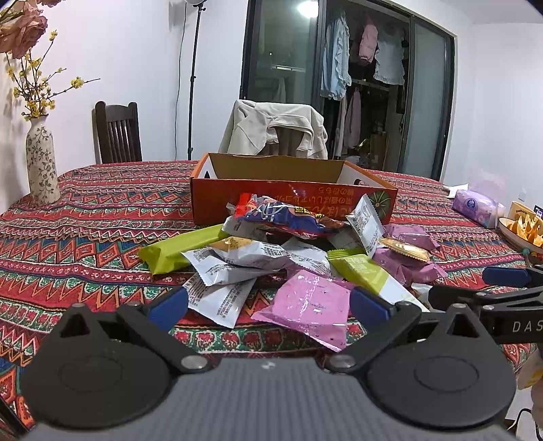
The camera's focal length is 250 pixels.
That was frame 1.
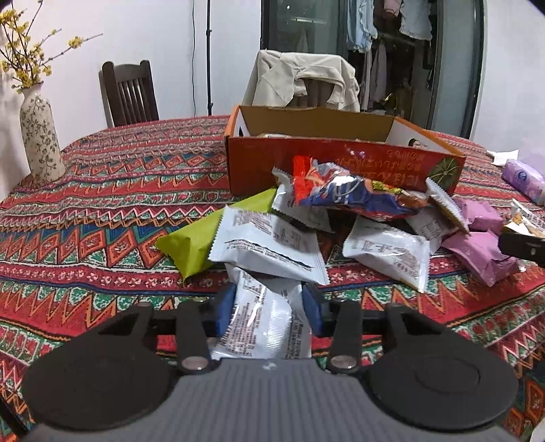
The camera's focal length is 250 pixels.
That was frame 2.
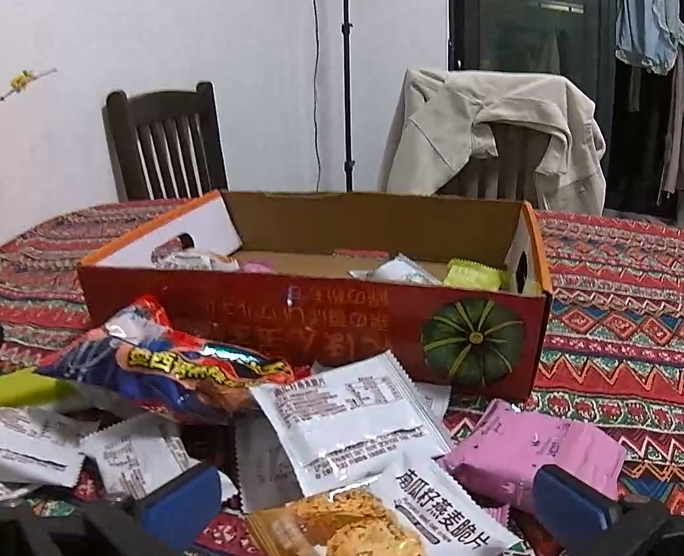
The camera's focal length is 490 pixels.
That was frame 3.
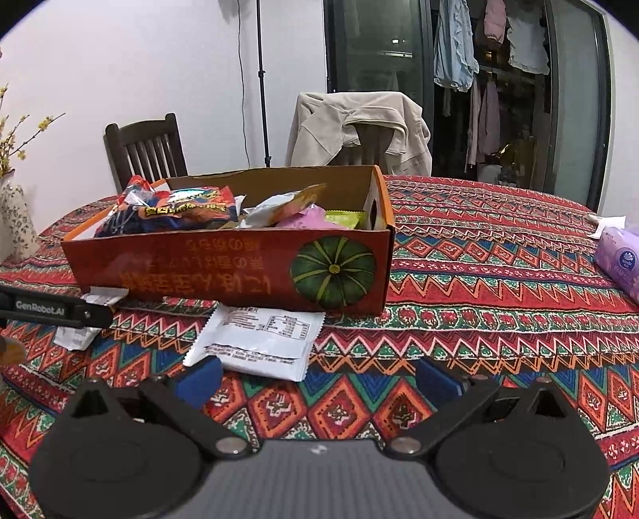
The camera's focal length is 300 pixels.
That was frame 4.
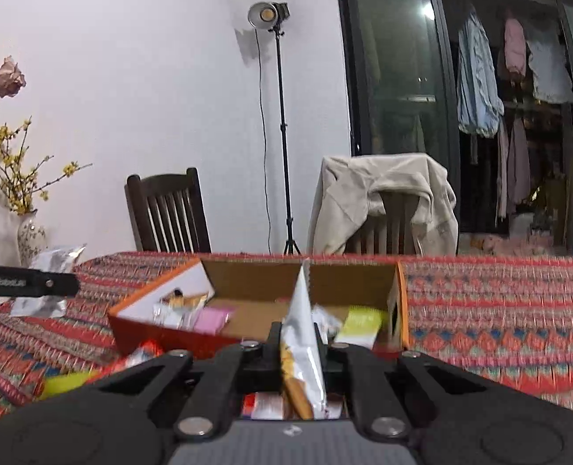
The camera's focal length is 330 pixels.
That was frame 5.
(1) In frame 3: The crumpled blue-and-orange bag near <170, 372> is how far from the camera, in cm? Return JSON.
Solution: {"result_cm": 22.3}
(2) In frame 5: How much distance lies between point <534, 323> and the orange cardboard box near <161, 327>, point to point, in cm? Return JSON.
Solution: {"result_cm": 47.6}
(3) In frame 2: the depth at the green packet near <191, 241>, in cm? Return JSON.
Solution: {"result_cm": 18.4}
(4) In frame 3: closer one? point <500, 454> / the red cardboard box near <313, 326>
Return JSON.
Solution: {"result": "point <500, 454>"}
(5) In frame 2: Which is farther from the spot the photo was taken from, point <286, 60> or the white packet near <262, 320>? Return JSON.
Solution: {"result": "point <286, 60>"}
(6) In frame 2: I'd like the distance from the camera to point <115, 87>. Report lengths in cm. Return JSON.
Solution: {"result_cm": 63.9}
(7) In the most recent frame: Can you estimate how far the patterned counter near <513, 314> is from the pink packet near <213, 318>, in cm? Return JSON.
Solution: {"result_cm": 43.0}
